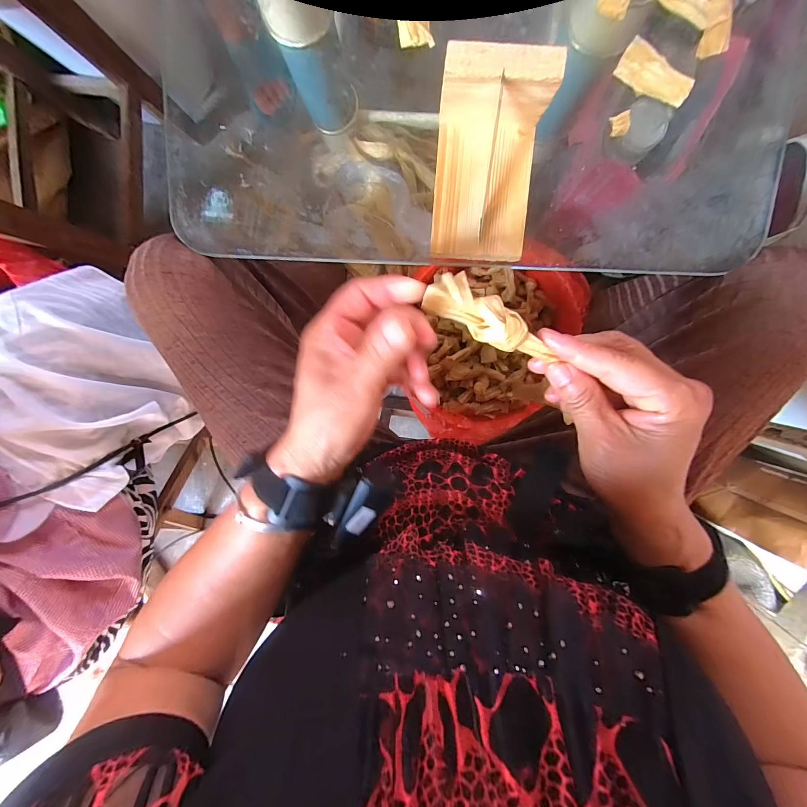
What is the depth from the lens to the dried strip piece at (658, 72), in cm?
26.9
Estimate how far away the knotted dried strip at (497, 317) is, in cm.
20.3
